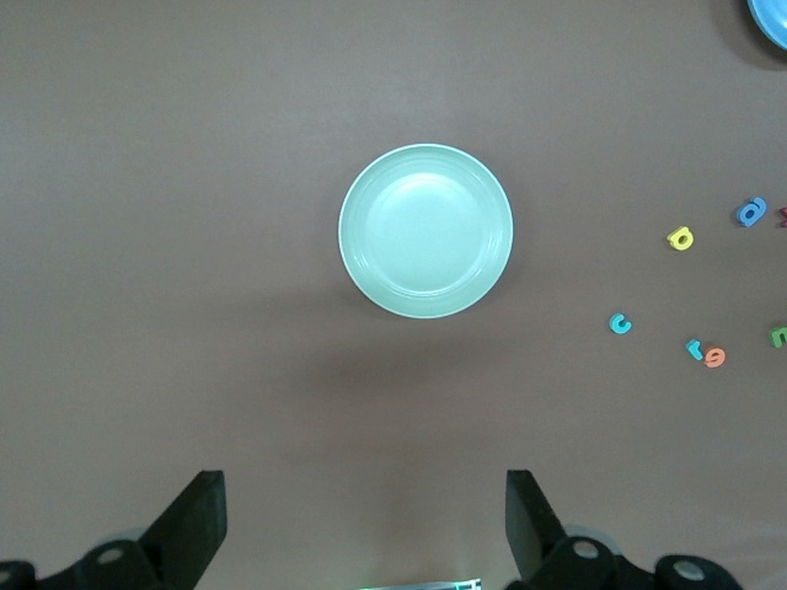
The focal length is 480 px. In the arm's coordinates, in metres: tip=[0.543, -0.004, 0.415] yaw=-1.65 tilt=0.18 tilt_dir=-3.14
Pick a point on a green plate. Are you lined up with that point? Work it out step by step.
Green plate: at (424, 220)
Where the gripper would land: (382, 262)
Offset right in the picture ≈ 0.050 m
Offset up in the picture ≈ 0.047 m
Picture right, in the arm's axes = (cos(yaw), sin(yaw)) = (cos(-1.65), sin(-1.65)) = (-0.079, -0.997)
Picture up, in the arm's axes = (-sin(yaw), cos(yaw)) = (0.997, -0.079)
Move = offset right · picture right + offset up · picture up = 0.050 · (-0.079, -0.997) + 0.047 · (0.997, -0.079) = (0.043, -0.054) m
Goal = tip + move = (0.543, -0.004) + (0.043, -0.054) = (0.586, -0.058) m
Length of the move = √(0.043² + (-0.054)²) = 0.069 m
Lined up (within 0.02 m)? 0.069 ≥ 0.02, so no
